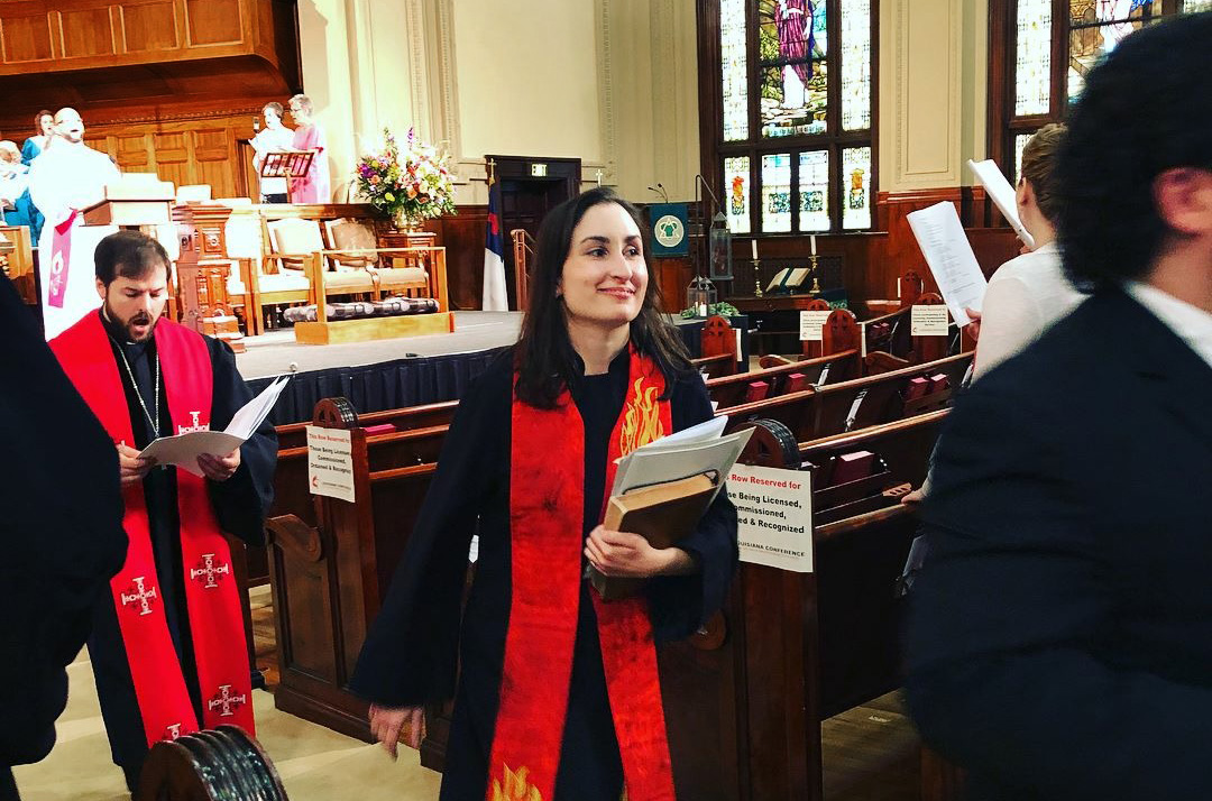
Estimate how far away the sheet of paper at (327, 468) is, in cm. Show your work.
Endpoints: (330, 427), (333, 498)
Real span ≈ 21.2 cm
Apparent span = √((333 - 330)² + (498 - 427)²) = 71 px
Focal length ≈ 1180 px
Distance = focal length · real span / apparent span = 1180 · 21.2 / 71 = 352.3 cm
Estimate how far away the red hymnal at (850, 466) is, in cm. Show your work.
Endpoints: (832, 471), (874, 462)
Real span ≈ 10.8 cm
Apparent span = √((874 - 832)² + (471 - 462)²) = 43 px
Distance = focal length · real span / apparent span = 1180 · 10.8 / 43 = 296.4 cm
